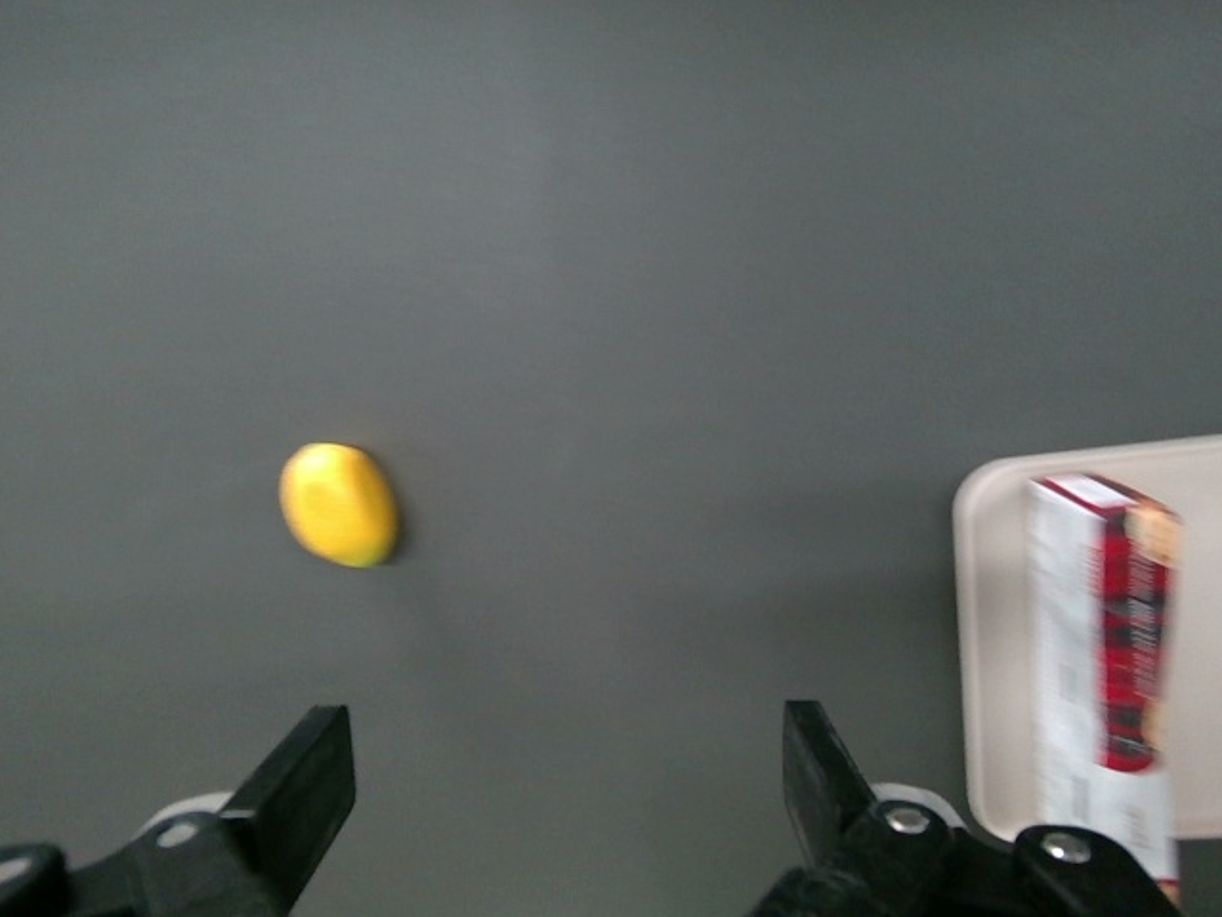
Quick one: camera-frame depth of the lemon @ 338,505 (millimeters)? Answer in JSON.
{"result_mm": 476}

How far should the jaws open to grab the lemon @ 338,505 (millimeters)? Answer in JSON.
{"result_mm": 73}

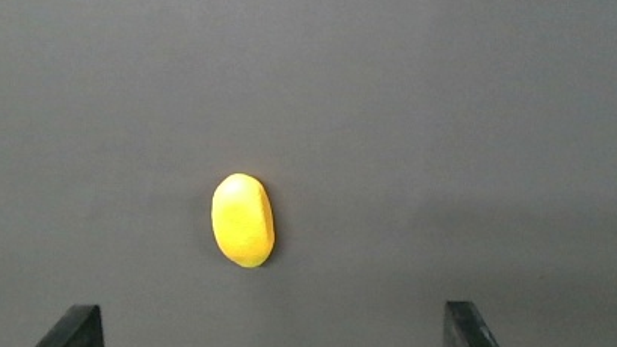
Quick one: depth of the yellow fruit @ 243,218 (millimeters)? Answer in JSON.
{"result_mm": 514}

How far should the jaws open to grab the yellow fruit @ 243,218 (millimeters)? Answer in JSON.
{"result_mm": 56}

